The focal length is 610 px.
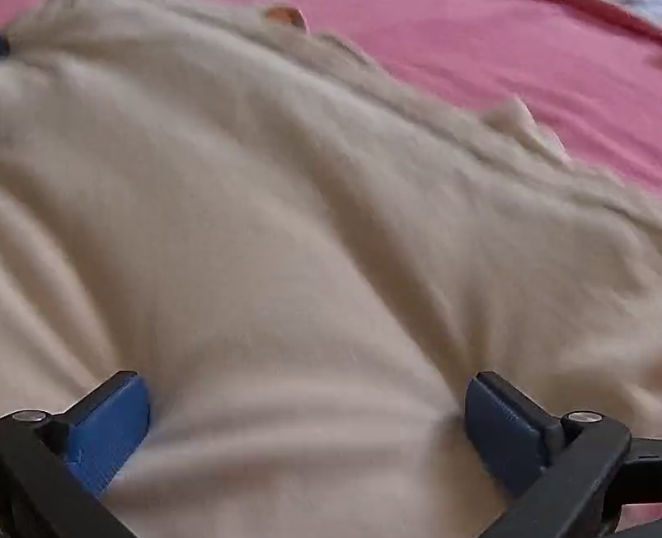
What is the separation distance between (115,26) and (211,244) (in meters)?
0.176

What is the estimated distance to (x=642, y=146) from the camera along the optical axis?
0.906 feet

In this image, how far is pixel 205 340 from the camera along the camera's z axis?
15.9cm

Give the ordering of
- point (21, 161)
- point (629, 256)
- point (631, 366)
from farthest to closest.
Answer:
point (21, 161) > point (629, 256) > point (631, 366)

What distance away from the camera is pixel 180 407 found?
5.63 inches

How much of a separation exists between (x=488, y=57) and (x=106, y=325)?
27.2 cm

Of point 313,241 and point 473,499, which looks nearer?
point 473,499

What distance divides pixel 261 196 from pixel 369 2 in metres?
0.256

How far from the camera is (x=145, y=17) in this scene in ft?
0.968

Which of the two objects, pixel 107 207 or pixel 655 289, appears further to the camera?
pixel 107 207

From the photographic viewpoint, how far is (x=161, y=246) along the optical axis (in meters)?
0.182

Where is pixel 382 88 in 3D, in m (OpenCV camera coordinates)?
(0.023, -0.077, 0.256)

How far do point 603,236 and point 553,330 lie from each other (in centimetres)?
4.1

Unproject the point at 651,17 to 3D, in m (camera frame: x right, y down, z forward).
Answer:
(0.277, -0.211, 0.445)

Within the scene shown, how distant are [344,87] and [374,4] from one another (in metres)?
0.177

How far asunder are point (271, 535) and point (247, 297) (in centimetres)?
7.1

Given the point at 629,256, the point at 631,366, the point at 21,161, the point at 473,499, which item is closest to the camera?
the point at 473,499

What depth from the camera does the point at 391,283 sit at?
6.93 inches

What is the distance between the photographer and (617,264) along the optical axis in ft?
0.568

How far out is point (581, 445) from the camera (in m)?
0.085

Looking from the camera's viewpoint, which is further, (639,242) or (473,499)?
(639,242)

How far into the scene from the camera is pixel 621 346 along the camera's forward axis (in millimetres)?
151

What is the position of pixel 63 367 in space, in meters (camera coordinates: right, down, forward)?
(-0.071, 0.027, 0.152)
